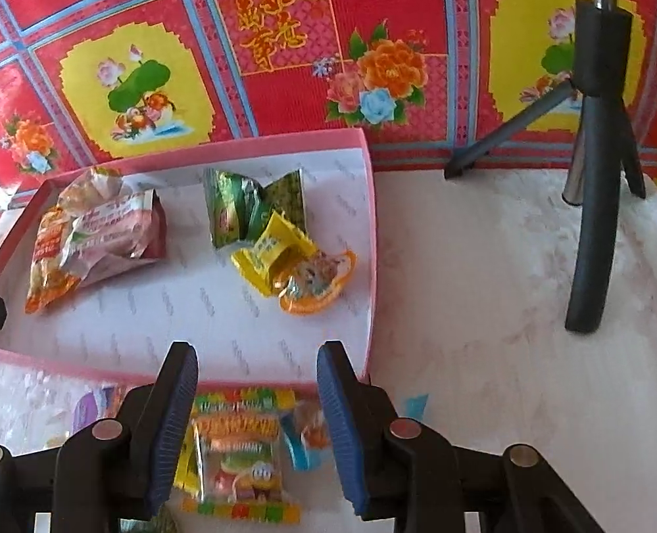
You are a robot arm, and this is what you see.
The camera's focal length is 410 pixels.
**need distance the surface at <301, 403> to the surface at <583, 83>**
Roughly 0.199 metres

**what depth is the black tripod at
Answer 'can't see it' if you can't see it.**
Roughly 0.160 metres

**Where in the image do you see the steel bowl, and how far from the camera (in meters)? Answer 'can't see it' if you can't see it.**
can't see it

**distance from camera to the surface at <404, 133>?**
Roughly 0.255 metres

**Work out how far the surface at <238, 305> is from the white counter at <489, 307>. Answer 'can't see it' if you can't see it.**
Roughly 0.136 metres

